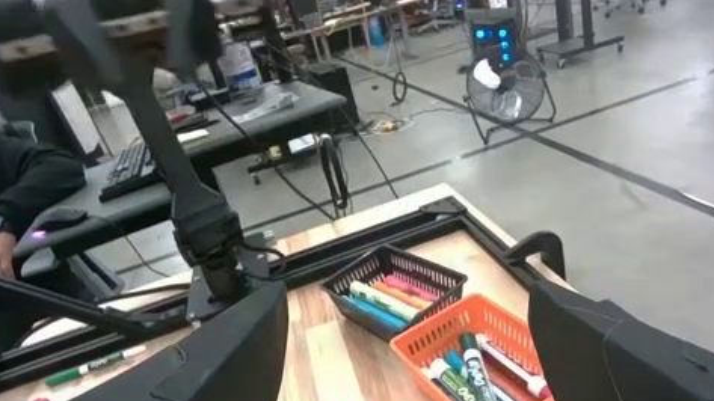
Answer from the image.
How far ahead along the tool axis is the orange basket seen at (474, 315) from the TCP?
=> 34.8 centimetres
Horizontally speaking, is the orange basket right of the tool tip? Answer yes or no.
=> yes
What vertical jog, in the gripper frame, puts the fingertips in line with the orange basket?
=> down by 22.7 centimetres
